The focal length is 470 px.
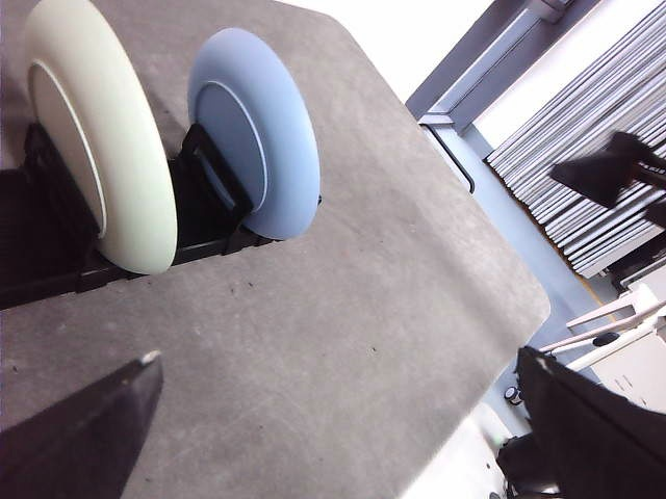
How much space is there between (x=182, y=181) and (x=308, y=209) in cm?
16.9

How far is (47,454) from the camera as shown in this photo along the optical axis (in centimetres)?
8.1

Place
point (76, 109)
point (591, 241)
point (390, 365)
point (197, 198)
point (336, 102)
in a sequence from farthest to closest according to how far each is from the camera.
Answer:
point (591, 241) > point (336, 102) > point (390, 365) > point (197, 198) > point (76, 109)

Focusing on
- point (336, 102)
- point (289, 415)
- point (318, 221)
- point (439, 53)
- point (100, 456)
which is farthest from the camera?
point (439, 53)

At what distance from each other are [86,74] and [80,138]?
39mm

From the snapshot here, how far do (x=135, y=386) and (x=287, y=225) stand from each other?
13.33 inches

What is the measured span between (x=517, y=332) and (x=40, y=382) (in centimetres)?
67.8

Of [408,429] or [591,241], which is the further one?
[591,241]

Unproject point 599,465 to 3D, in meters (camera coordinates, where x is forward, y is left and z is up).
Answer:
(0.088, -0.048, -0.040)

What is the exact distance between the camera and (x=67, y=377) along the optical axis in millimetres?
341

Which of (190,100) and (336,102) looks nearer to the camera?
(190,100)

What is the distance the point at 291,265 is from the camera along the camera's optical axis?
0.548m

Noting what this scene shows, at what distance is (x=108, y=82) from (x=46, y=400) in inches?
8.67

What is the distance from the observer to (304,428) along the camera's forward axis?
1.426ft

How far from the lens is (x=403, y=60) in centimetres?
150.0

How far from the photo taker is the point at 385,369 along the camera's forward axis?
21.45 inches

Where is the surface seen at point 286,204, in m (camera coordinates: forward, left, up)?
(0.412, 0.048, 0.040)

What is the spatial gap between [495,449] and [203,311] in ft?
1.284

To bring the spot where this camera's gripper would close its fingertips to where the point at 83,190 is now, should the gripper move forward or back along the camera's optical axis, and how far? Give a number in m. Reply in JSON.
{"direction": "forward", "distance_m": 0.204}

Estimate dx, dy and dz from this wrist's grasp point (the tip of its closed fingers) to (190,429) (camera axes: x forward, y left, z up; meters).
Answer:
(0.248, 0.118, -0.111)

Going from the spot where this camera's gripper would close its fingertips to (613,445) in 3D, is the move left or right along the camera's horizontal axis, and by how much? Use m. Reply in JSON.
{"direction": "right", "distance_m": 0.047}

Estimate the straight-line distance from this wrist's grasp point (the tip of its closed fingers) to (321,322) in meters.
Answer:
0.406

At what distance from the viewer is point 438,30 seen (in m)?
1.472

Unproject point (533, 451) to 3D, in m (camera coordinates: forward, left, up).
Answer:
(0.532, -0.215, -0.227)

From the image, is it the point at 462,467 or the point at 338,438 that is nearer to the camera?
the point at 338,438

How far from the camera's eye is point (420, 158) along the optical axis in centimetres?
93.6

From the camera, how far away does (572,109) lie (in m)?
3.266
